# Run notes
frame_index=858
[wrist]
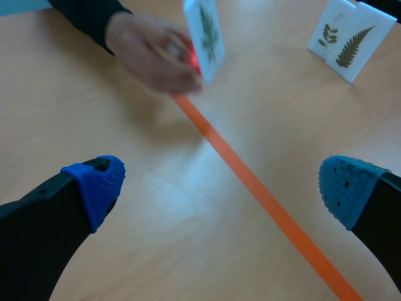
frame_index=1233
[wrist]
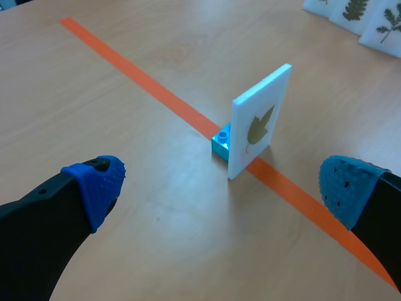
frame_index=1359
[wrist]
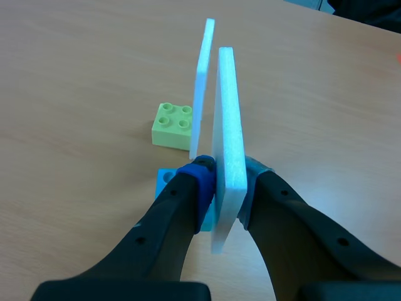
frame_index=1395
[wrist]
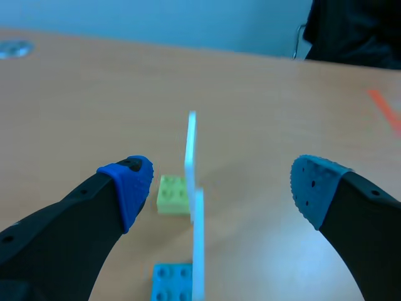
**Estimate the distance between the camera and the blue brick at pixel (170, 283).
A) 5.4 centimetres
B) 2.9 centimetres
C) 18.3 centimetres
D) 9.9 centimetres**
C)

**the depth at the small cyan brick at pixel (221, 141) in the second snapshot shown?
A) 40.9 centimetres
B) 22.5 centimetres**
B)

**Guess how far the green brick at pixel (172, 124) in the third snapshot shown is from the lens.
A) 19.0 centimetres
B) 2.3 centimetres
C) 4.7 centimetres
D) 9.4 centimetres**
A)

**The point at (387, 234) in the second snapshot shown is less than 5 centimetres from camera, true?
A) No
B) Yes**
A)

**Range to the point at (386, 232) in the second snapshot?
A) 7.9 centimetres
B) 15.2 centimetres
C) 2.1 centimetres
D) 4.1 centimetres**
A)

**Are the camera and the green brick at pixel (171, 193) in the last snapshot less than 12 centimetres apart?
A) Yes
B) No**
B)

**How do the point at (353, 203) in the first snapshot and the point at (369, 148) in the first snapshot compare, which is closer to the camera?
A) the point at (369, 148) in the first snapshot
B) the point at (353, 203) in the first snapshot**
B)

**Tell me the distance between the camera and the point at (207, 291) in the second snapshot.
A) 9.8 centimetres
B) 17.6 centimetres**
B)

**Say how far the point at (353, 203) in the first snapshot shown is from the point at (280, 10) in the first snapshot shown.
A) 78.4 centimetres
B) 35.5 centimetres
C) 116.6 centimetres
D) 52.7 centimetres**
D)

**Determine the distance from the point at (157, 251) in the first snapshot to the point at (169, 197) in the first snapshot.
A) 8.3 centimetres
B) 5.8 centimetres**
B)

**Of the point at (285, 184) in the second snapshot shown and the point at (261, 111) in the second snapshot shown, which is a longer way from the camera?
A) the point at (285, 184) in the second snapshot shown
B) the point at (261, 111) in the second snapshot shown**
A)

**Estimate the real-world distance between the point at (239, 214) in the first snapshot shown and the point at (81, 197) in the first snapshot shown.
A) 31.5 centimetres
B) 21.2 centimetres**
B)

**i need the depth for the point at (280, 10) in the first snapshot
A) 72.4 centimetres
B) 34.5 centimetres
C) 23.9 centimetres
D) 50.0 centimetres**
D)

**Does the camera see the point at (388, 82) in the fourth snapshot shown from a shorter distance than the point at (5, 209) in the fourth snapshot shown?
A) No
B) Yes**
A)

